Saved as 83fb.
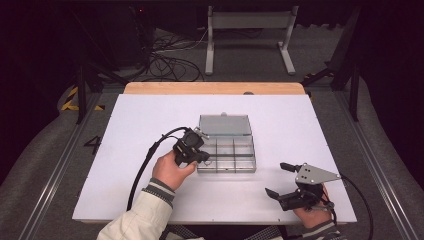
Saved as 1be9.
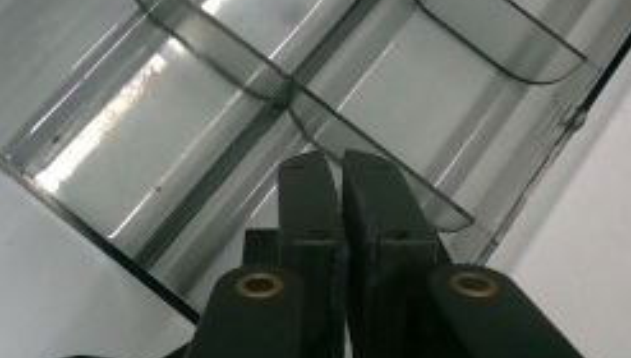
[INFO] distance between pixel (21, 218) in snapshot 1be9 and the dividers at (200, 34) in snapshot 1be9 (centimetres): 7.1
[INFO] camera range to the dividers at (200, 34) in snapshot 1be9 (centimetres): 15.6
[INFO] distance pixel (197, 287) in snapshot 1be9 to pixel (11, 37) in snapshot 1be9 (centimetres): 9.2
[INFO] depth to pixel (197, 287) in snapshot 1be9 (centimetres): 14.8
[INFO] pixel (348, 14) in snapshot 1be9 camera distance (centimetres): 17.6
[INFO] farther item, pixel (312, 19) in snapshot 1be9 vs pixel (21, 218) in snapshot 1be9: pixel (312, 19) in snapshot 1be9
